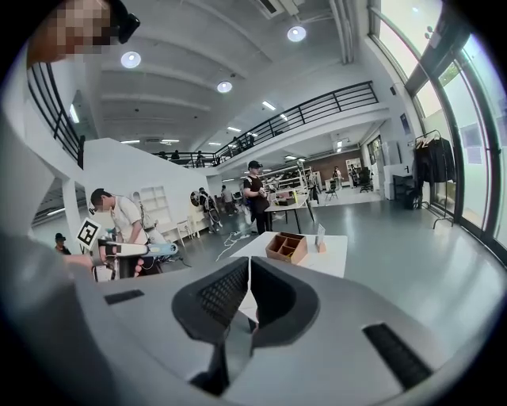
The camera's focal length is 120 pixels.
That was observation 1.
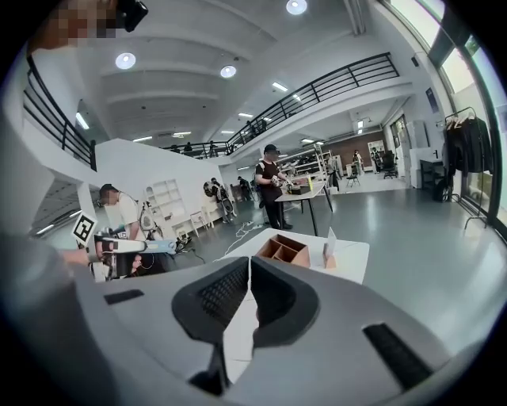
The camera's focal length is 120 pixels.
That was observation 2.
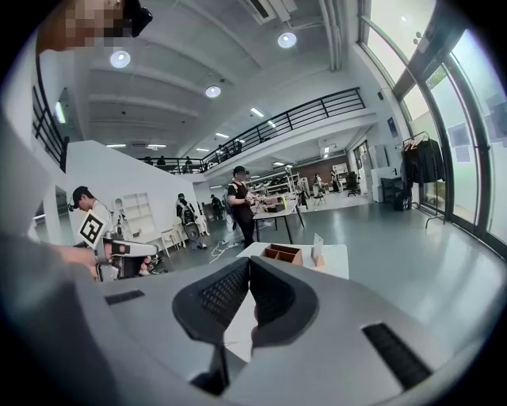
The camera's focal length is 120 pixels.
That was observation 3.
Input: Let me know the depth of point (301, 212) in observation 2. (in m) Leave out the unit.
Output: 2.87
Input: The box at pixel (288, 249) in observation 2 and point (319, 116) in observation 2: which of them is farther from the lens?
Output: point (319, 116) in observation 2
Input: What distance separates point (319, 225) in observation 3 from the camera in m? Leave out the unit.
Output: 2.72
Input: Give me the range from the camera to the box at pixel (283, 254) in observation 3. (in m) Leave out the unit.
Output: 0.55
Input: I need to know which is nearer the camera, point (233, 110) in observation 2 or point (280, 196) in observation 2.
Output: point (280, 196) in observation 2
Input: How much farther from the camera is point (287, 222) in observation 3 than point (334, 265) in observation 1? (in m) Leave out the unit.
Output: 1.28
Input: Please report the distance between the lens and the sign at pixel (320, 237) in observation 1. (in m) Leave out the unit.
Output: 0.64
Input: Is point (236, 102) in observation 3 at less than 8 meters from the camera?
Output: yep
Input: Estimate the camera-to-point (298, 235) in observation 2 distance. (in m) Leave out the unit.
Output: 0.72
